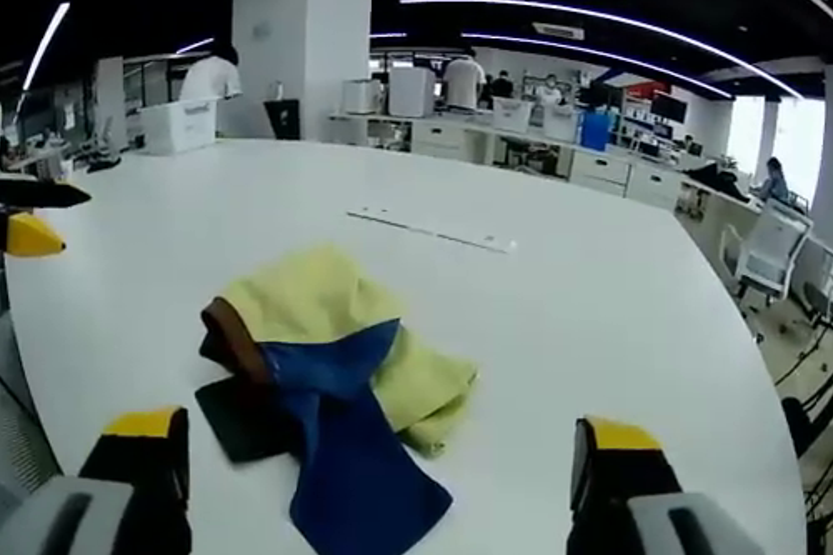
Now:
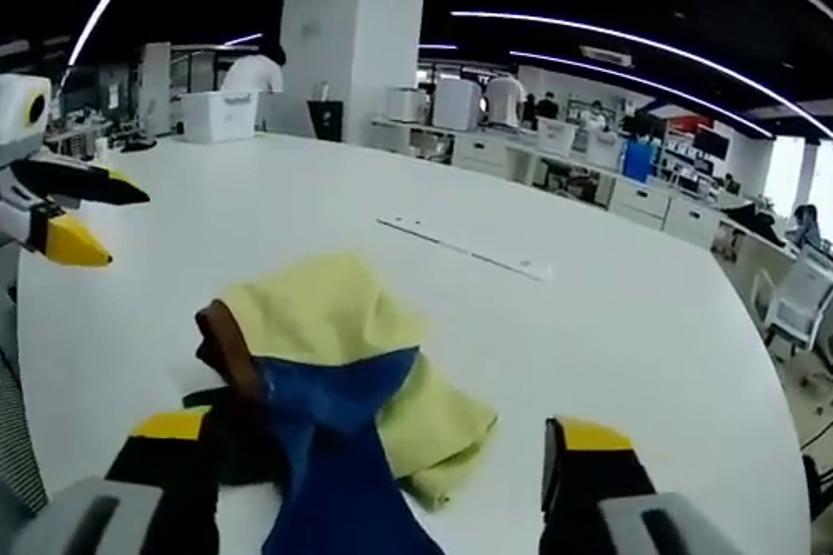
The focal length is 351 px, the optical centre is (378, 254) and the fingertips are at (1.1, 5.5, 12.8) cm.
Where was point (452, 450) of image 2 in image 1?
[440, 403]
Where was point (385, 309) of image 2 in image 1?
[365, 289]
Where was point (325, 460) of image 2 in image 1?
[332, 424]
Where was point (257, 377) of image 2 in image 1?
[263, 360]
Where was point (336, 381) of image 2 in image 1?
[333, 355]
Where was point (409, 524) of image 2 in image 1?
[412, 470]
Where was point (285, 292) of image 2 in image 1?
[277, 284]
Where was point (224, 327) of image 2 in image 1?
[227, 320]
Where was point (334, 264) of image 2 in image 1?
[315, 255]
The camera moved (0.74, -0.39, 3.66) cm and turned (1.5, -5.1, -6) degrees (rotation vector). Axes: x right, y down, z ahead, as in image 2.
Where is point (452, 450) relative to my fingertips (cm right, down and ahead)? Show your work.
Same point in image 1: (440, 403)
Lens distortion: too large to triangulate
Estimated depth ≈ 19.9 cm
Right of the camera ≈ 4.8 cm
Down from the camera ≈ 12.7 cm
Offset = (right, down, depth) - fingertips = (4.8, 12.7, 19.9) - (1.1, 5.5, 12.8) = (3.7, 7.2, 7.1) cm
If I closed now, would that point be between the fingertips? no
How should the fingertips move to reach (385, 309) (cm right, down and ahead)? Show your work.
Same point in image 1: (365, 289)
Lens distortion: small
With the camera's turn undone = (365, 289) rotated by (-1.5, 5.1, 6) degrees = (392, 298)
Parallax in y = 298 - 309 = -11 px
Pixels from centre = 298 - 254 = 44 px
Depth = (focal length × move down - pixels from centre × move ahead) / parallax = (351 × (-0.39) - 44 × 3.66) / (-11) = (-136.89 - 161.04) / (-11) = -297.93 / (-11) = 27.1 cm
Right of the camera = (x - centre x) × depth / focal length = (385 - 378) × 27.1 / 351 = 0.5 cm
Down from the camera = (y - centre y) × depth / focal length = (309 - 254) × 27.1 / 351 = 4.2 cm
Offset = (right, down, depth) - fingertips = (0.5, 4.2, 27.1) - (1.1, 5.5, 12.8) = (-0.6, -1.3, 14.3) cm
If I closed now, would that point be between the fingertips? no
